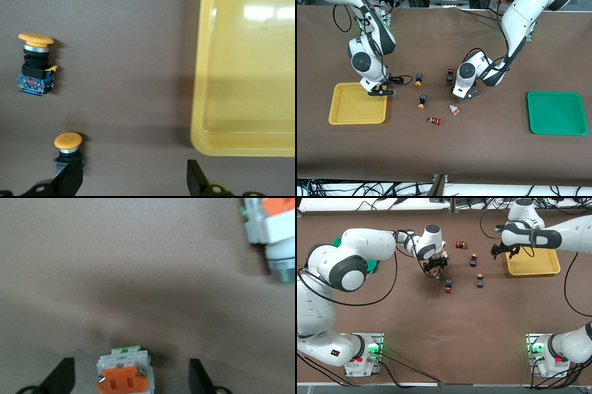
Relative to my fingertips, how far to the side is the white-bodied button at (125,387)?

left 3 mm

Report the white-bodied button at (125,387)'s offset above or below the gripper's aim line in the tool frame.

down 3 mm

